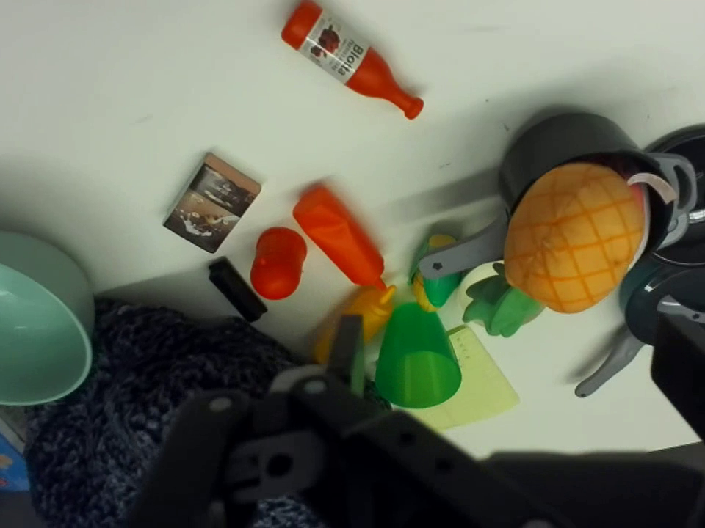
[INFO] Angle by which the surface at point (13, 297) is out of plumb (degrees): 78 deg
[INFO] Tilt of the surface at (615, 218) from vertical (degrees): 52 deg
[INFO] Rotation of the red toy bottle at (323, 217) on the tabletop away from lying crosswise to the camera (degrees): 53 deg
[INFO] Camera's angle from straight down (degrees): 36 deg
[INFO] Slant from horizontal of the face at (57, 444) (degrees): 35 deg
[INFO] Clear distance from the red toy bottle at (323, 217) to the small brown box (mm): 32 millimeters
